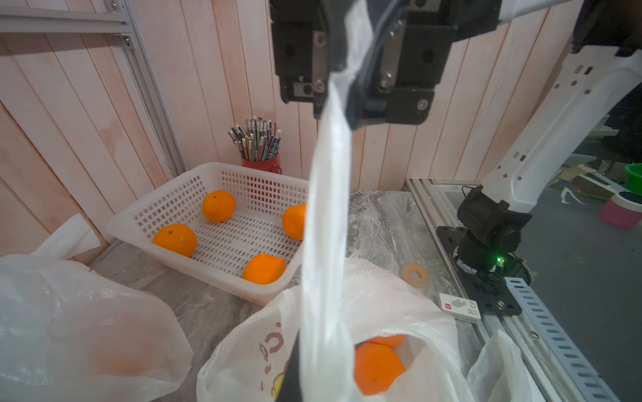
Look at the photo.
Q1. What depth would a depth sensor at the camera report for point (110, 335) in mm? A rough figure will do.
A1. 227

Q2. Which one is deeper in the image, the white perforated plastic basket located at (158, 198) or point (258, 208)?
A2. point (258, 208)

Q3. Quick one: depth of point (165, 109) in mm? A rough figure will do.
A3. 610

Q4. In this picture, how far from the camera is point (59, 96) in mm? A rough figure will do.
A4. 413

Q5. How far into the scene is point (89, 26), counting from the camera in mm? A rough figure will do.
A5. 426

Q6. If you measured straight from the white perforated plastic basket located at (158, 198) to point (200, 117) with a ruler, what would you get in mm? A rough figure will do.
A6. 274

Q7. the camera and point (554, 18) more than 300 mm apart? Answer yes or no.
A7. Yes

